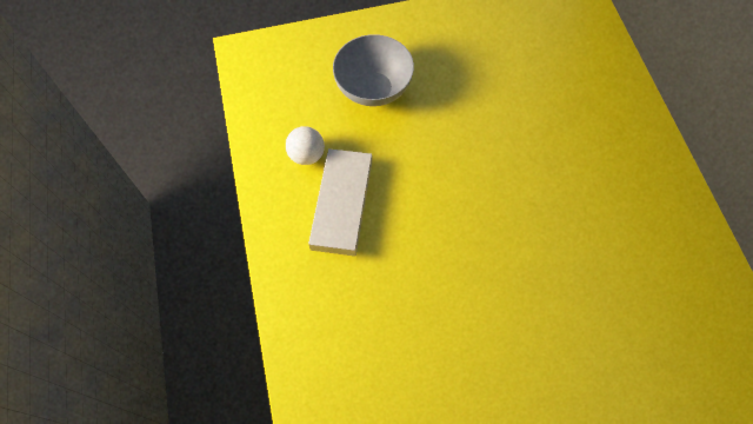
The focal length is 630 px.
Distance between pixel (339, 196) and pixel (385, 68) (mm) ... 291 mm
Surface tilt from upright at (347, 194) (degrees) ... 90 deg
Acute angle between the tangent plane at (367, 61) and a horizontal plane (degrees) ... 44 deg
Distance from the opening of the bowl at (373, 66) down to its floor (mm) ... 61 mm
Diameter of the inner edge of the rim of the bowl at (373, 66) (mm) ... 143 mm
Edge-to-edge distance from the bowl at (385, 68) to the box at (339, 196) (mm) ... 91 mm
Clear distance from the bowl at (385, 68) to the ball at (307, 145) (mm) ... 85 mm
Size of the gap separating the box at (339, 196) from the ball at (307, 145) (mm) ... 7 mm
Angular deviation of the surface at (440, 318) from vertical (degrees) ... 90 deg
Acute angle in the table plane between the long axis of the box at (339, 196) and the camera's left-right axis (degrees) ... 82 deg
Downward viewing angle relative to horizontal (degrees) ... 65 deg
